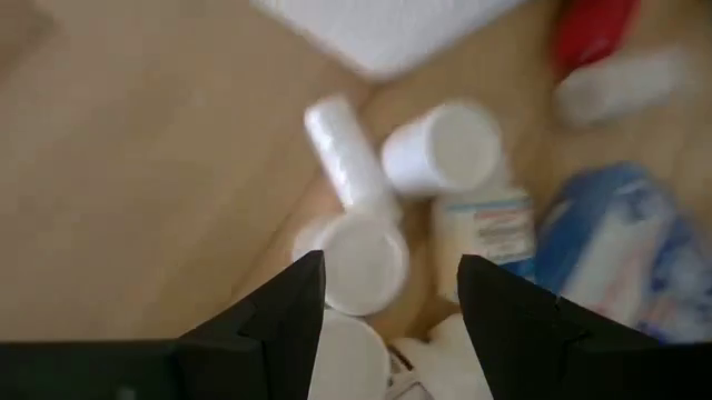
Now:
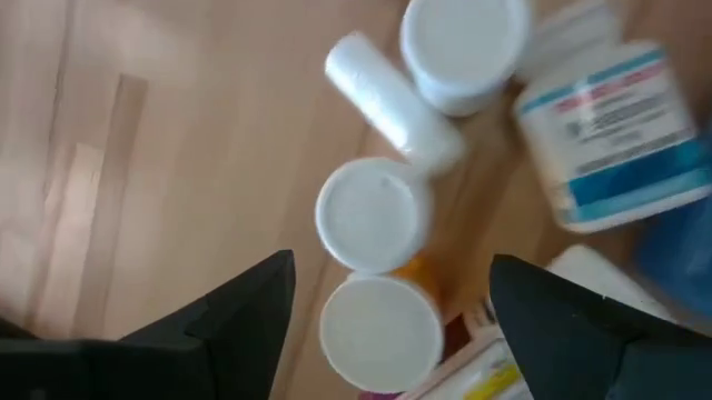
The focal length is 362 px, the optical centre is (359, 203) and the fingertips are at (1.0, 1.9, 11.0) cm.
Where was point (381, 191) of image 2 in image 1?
[378, 246]
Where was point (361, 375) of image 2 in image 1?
out of view
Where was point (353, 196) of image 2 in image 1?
[355, 244]
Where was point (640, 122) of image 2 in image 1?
[512, 240]
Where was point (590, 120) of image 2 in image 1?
[489, 230]
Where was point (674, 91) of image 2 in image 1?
[530, 227]
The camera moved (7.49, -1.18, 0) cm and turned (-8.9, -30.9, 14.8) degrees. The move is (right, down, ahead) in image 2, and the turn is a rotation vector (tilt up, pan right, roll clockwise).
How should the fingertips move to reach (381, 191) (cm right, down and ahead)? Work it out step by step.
In image 1: (378, 246)
Lens distortion: small
With the camera's turn undone = (378, 246) rotated by (8.9, 30.9, -14.8) degrees = (605, 155)
Shift in x = 605 − 381 = 224 px
Pixels from centre = 605 − 359 = 246 px
Depth = (focal length × move right − pixels from centre × move ahead) ÷ shift = (362 × 7.49 − 246 × 0) ÷ 224 = (2711.38 − 0) ÷ 224 = 2711.38 ÷ 224 = 12.1 cm
Right of the camera = (x − centre x) × depth ÷ focal length = (381 − 359) × 12.1 ÷ 362 = 0.7 cm
Down from the camera = (y − centre y) × depth ÷ focal length = (191 − 203) × 12.1 ÷ 362 = -0.4 cm
Offset = (right, down, depth) − fingertips = (0.7, -0.4, 12.1) − (1.0, 1.9, 11.0) = (-0.3, -2.3, 1.1) cm
If I closed now, would that point be between the fingertips? no
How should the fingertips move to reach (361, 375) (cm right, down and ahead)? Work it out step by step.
In image 1: out of view, so can't triangulate
Estimated depth ≈ 13.6 cm
Right of the camera = (x − centre x) × depth ÷ focal length = (361 − 359) × 13.6 ÷ 362 = 0.1 cm
Down from the camera = (y − centre y) × depth ÷ focal length = (375 − 203) × 13.6 ÷ 362 = 6.5 cm
Offset = (right, down, depth) − fingertips = (0.1, 6.5, 13.6) − (1.0, 1.9, 11.0) = (-0.9, 4.6, 2.6) cm
If I closed now, would that point be between the fingertips? no
